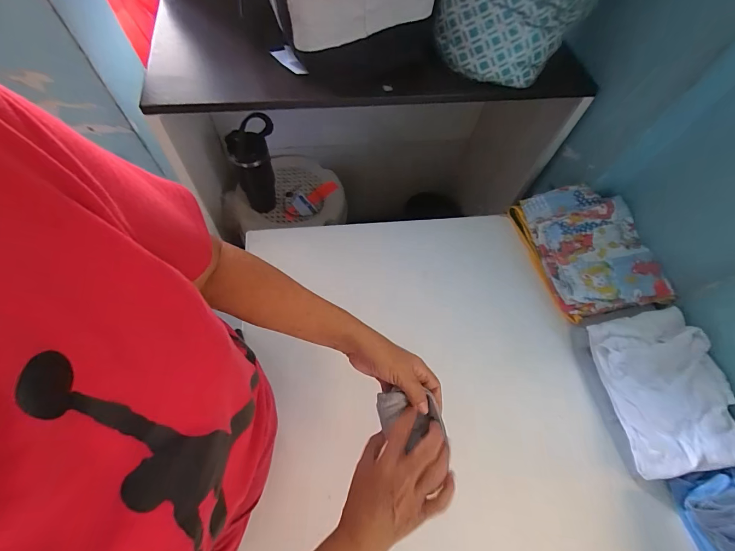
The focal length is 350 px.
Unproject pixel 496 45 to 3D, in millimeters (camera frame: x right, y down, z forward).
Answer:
(209, -371, 558)

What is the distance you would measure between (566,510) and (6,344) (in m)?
0.822

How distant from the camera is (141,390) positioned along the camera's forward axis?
22.2cm

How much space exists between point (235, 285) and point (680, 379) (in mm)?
716

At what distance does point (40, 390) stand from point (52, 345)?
22 millimetres

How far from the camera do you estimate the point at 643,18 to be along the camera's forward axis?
579mm

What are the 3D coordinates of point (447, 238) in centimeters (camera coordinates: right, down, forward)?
(17.2, -8.0, 74.9)

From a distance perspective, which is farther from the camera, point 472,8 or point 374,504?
point 472,8

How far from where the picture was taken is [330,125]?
3.322 feet

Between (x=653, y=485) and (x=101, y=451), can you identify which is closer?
(x=101, y=451)

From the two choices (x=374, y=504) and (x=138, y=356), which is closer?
(x=138, y=356)

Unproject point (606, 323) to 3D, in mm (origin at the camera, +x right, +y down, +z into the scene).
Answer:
(420, 85, 608)

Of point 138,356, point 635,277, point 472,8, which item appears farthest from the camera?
point 635,277

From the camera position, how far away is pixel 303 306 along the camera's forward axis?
38.9 centimetres

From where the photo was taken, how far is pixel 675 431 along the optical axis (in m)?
0.551

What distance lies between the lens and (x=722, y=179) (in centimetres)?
56.3

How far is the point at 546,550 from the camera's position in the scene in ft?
2.003

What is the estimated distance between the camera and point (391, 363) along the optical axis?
0.388 meters

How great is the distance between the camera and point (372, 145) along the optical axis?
1.062m

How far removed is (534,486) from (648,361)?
31.7 centimetres

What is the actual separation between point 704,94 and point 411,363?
0.607m

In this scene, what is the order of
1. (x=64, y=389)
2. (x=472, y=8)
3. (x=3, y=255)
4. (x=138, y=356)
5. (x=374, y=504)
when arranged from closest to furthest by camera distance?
(x=3, y=255) → (x=64, y=389) → (x=138, y=356) → (x=374, y=504) → (x=472, y=8)

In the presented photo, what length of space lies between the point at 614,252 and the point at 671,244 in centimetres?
9.6
